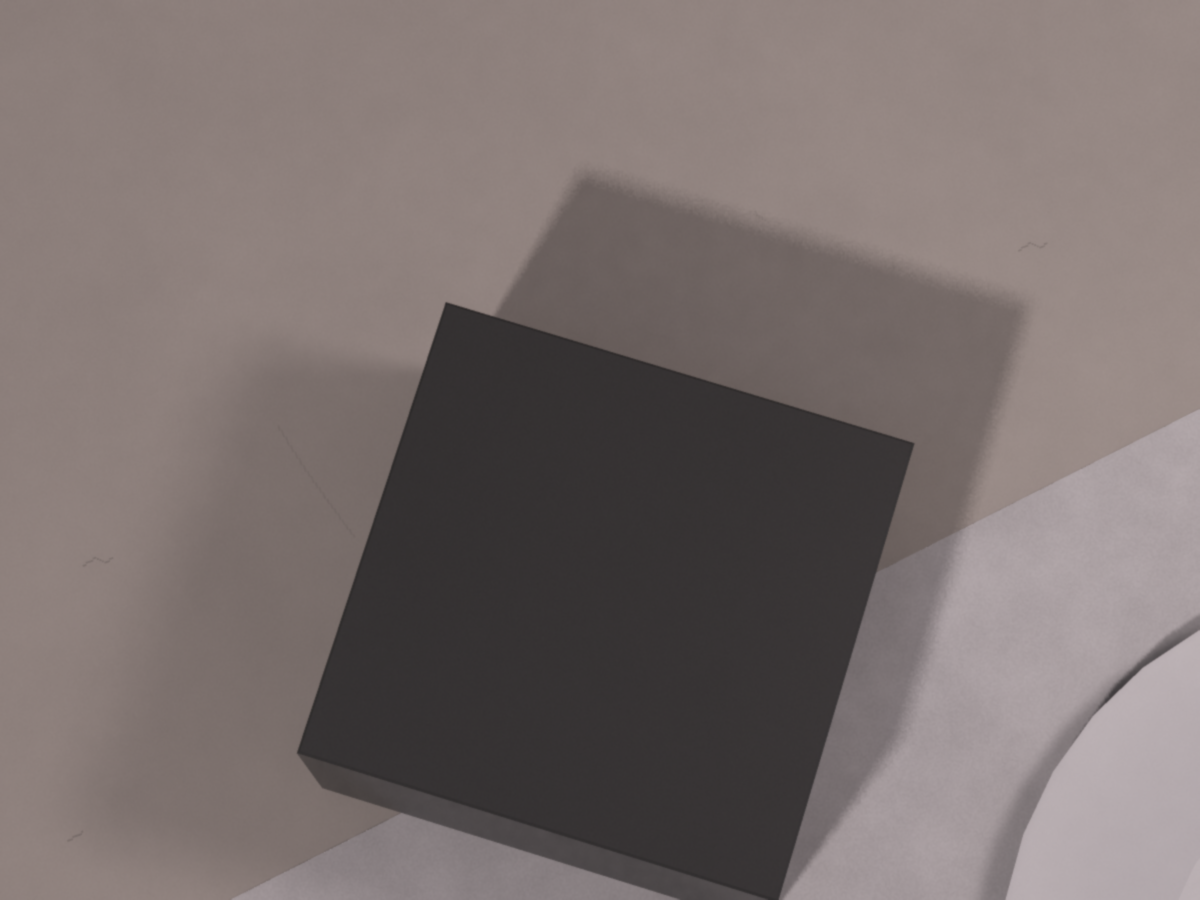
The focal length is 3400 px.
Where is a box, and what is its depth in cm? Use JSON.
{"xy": [604, 612], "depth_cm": 93.2}
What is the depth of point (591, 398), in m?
0.94
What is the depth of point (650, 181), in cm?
104.9
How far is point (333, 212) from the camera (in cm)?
104.7
